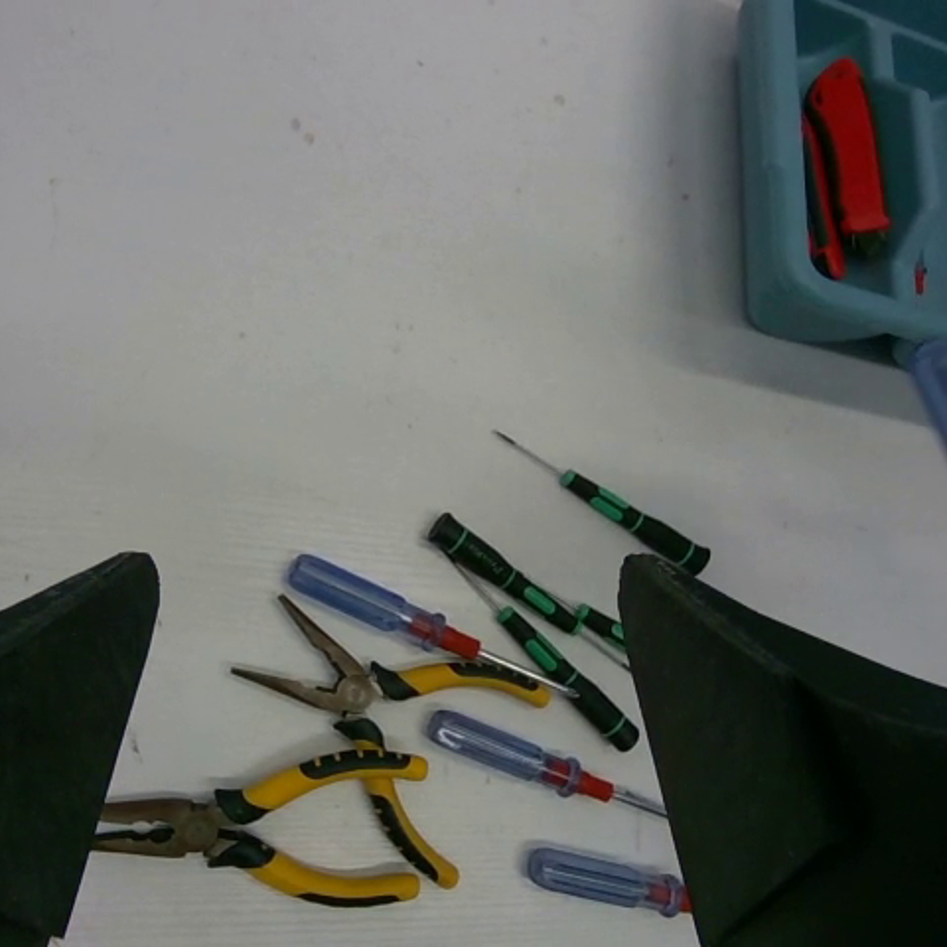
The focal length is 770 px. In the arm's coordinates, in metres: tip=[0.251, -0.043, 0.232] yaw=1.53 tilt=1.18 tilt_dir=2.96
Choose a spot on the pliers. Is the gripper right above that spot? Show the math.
Pliers: pixel (188, 827)
Where the gripper would land: (251, 648)
Error right in the image ≈ -0.024 m
Error up in the image ≈ -0.078 m
Image right, in the arm's axes = (cos(yaw), sin(yaw)) = (cos(1.53), sin(1.53)) = (0.041, 0.999)
Image up, in the arm's axes = (-sin(yaw), cos(yaw)) = (-0.999, 0.041)
Move = error right · image right + error up · image up = -0.024 · (0.041, 0.999) + (-0.078) · (-0.999, 0.041) = (0.077, -0.027) m
Target = tip + move = (0.251, -0.043) + (0.077, -0.027) = (0.328, -0.070) m
Length of the move = √(0.077² + (-0.027)²) = 0.082 m
Lined up (within 0.02 m)? 0.082 ≥ 0.02, so no
